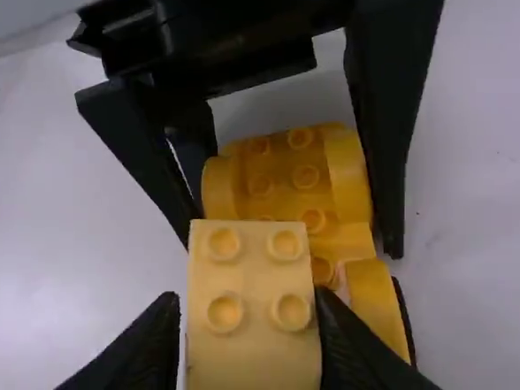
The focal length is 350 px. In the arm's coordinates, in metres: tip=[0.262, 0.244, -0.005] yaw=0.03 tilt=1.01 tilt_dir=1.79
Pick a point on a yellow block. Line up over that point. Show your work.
Yellow block: pixel (250, 271)
Where the gripper would land: (246, 308)
Gap right in the image ≈ 0.005 m
Gap up in the image ≈ 0.007 m
Image right, in the arm's axes = (cos(yaw), sin(yaw)) = (cos(0.03), sin(0.03)) = (1.000, 0.030)
Image up, in the arm's axes = (-sin(yaw), cos(yaw)) = (-0.030, 1.000)
Move = gap right × image right + gap up × image up = 0.005 × (1.000, 0.030) + 0.007 × (-0.030, 1.000) = (0.005, 0.007) m
New position = tip + move = (0.262, 0.244) + (0.005, 0.007) = (0.267, 0.251) m
Distance to move = √(0.005² + 0.007²) = 0.009 m
Lined up to begin with (within 0.02 m)? 0.009 < 0.02, so yes
